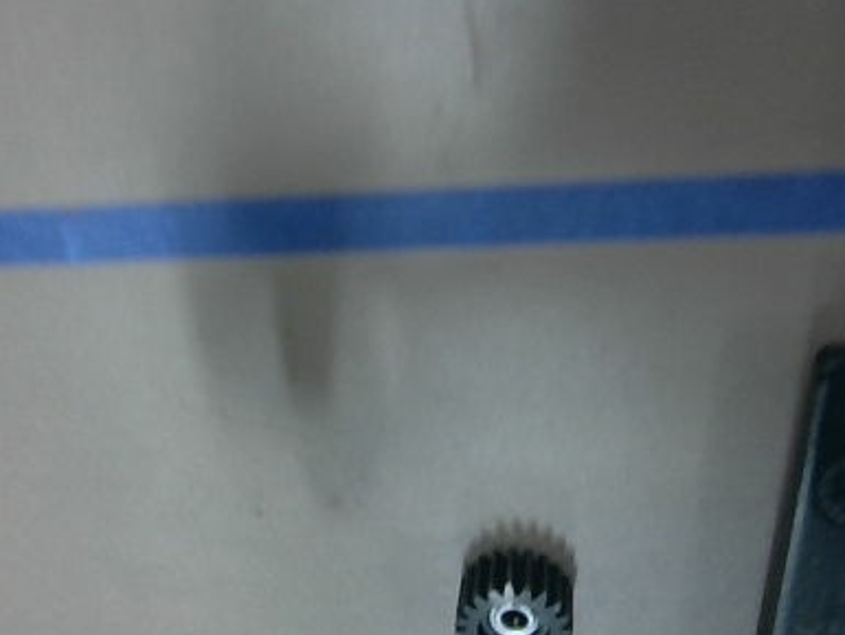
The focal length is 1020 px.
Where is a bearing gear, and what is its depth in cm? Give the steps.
Pixel: (514, 622)
Opposite edges: (457, 613), (571, 613)
Span in pixels = 571 − 457 = 114 px
Physical span ≈ 2.1 cm
Depth = focal length × physical span / span in pixels = 1020 × 2.1 / 114 = 18.8 cm
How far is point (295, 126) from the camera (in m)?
0.159
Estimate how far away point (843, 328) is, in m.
0.164
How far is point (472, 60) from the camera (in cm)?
15.2
